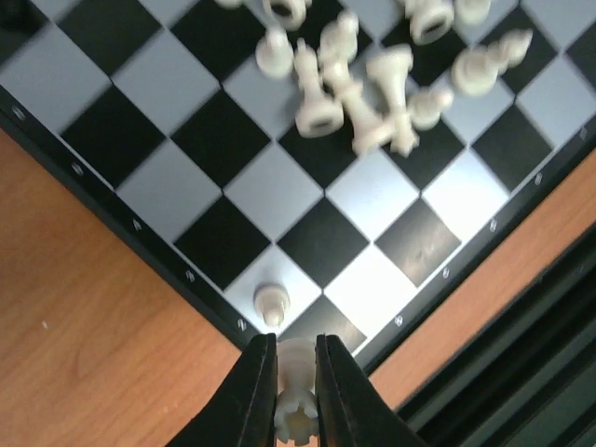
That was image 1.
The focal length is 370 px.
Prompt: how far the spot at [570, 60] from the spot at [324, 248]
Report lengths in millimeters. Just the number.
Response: 146

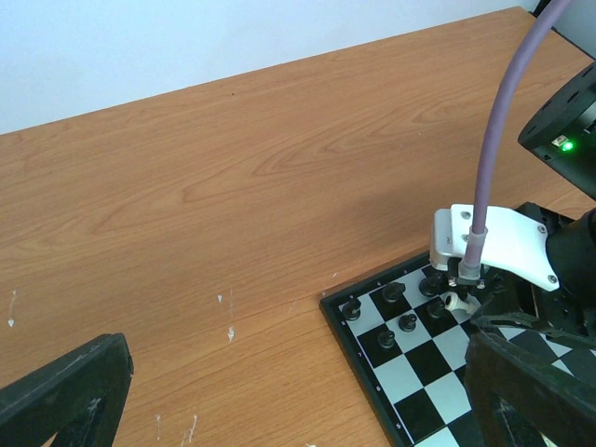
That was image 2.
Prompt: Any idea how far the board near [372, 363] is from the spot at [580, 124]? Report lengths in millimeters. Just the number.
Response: 238

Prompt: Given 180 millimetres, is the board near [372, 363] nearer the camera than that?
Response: No

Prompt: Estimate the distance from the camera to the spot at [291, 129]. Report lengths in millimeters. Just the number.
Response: 500

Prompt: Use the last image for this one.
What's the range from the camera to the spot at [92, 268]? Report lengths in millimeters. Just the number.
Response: 388

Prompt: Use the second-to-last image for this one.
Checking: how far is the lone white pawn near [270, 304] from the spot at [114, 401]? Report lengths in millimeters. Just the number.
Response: 97

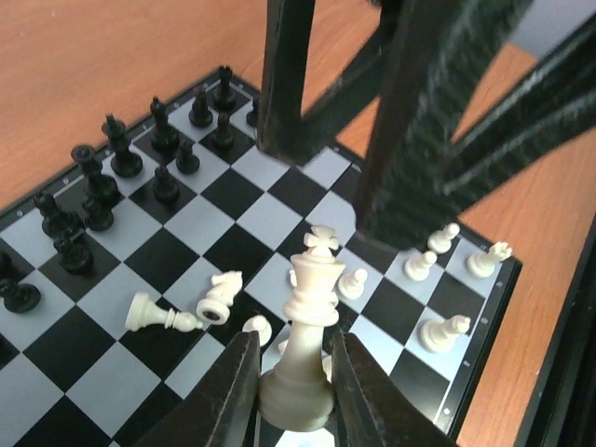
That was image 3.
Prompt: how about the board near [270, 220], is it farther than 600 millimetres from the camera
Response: No

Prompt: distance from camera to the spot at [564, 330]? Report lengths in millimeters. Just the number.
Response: 256

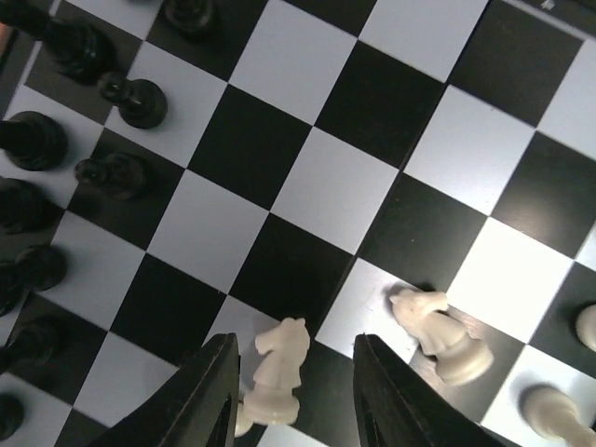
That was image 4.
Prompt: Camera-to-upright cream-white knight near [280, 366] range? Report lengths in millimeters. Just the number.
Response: 115

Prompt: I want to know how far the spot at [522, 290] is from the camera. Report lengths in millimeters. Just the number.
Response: 119

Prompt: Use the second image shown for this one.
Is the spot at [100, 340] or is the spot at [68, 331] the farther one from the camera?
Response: spot at [68, 331]

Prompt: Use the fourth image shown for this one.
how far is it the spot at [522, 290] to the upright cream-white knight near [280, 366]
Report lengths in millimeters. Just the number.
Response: 83

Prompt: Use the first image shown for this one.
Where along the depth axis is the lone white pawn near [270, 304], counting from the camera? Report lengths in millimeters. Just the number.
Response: 155

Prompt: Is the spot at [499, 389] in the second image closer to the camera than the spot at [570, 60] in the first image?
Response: Yes

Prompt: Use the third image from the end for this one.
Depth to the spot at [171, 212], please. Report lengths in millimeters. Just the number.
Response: 427

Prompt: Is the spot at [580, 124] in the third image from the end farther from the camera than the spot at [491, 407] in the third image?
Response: No

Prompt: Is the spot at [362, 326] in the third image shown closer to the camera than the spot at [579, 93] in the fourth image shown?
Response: No

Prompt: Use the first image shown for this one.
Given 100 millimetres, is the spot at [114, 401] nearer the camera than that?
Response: No

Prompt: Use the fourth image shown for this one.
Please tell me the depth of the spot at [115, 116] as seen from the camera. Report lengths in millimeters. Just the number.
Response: 122

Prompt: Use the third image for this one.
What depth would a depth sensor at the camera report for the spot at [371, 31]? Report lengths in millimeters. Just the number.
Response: 396

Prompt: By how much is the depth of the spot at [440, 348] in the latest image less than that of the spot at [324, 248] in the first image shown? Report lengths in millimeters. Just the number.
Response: 54

